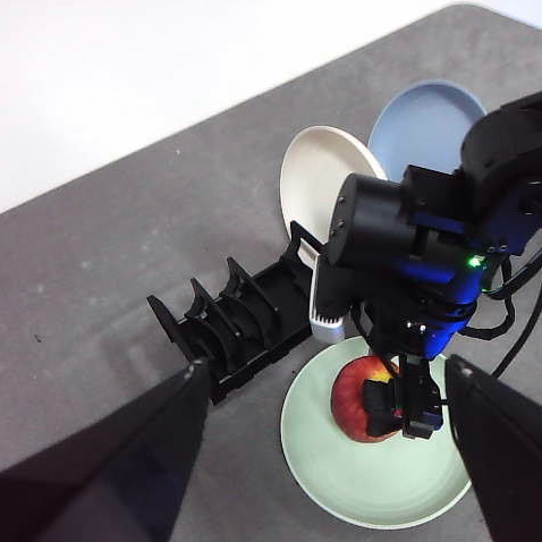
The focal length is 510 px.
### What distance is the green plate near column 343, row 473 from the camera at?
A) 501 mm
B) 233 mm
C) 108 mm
A

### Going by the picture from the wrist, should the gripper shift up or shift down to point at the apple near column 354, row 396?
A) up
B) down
B

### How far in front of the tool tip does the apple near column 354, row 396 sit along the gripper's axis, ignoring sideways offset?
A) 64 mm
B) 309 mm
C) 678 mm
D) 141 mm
B

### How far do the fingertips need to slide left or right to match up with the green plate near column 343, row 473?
Right: 15 mm.

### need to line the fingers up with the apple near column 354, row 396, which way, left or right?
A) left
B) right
B

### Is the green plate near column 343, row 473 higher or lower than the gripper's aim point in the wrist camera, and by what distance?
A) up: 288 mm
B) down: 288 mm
B

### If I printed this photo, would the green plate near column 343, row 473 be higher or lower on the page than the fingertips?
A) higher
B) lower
B

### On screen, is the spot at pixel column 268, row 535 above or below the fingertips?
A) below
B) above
A

